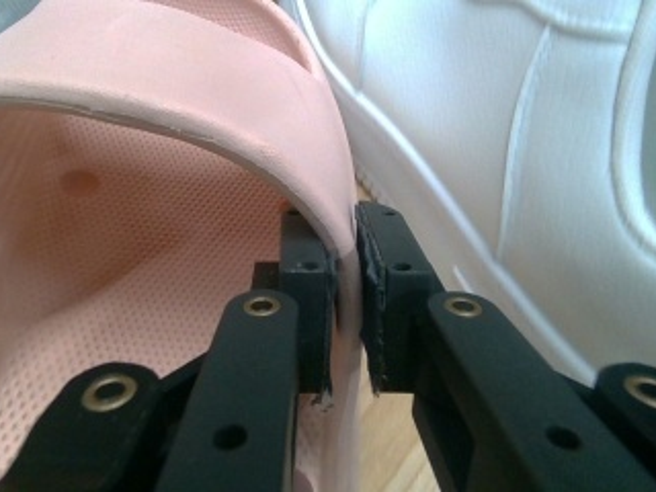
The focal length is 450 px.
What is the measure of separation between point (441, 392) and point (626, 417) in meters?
0.025

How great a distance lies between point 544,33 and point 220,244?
0.101 m

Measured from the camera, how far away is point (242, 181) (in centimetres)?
13.1

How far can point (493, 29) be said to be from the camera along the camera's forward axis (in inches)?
5.09

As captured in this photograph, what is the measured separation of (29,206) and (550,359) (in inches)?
5.66

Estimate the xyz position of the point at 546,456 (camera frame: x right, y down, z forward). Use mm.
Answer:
(23, 22, 47)

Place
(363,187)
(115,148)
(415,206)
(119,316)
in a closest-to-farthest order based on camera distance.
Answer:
1. (119,316)
2. (115,148)
3. (415,206)
4. (363,187)

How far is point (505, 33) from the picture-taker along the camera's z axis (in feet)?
0.413

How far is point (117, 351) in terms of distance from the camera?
0.096m

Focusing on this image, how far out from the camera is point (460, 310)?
0.240 feet

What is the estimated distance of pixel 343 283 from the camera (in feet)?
0.300

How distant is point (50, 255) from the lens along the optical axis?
0.101m

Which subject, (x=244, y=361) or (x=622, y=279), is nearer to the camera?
(x=244, y=361)

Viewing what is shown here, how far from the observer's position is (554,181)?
0.382 feet

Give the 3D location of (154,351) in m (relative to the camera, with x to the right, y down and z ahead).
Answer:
(-0.039, 0.024, 0.098)

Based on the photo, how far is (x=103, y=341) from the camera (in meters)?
0.096

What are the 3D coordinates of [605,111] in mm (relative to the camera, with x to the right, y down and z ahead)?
(66, -32, 108)

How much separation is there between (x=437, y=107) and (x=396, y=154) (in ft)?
0.077

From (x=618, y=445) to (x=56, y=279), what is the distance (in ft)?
0.352

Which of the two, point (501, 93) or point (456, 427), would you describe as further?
point (501, 93)

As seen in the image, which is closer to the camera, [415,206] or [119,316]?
[119,316]

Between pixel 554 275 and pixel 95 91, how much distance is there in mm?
115

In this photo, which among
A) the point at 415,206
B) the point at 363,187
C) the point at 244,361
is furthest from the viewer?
the point at 363,187
